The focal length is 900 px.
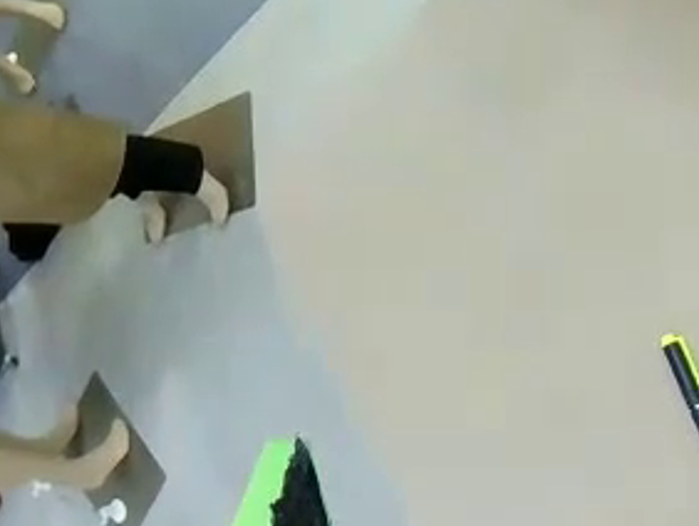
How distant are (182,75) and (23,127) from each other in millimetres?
671

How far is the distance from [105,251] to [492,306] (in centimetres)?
190.7

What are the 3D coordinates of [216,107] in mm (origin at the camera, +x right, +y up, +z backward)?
(-329, 370, -2159)

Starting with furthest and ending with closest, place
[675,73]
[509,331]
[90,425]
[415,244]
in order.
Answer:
[90,425]
[415,244]
[509,331]
[675,73]

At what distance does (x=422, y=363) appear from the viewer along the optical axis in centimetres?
63.8

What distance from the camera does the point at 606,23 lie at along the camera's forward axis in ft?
1.89

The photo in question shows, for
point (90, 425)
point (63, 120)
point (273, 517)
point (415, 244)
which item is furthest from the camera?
point (90, 425)

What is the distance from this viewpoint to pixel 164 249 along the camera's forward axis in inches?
86.51

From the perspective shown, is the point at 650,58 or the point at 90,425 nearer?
the point at 650,58

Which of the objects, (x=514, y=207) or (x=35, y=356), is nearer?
(x=514, y=207)

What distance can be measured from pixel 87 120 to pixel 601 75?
1.50m

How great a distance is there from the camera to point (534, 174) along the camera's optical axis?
0.60 metres

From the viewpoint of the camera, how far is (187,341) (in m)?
2.11

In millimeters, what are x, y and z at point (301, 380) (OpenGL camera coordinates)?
(-104, -246, -1872)

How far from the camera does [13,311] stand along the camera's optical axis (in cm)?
261.9

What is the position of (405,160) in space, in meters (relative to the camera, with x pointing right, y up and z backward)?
(0.041, 0.077, -0.668)

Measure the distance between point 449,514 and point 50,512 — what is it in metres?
2.07

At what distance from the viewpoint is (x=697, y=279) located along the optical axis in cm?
51.8

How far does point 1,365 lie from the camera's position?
263.8 centimetres

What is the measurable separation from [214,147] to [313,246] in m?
1.48

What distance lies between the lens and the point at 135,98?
244.9cm

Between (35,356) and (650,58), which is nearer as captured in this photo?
(650,58)

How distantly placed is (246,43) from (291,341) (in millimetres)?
742
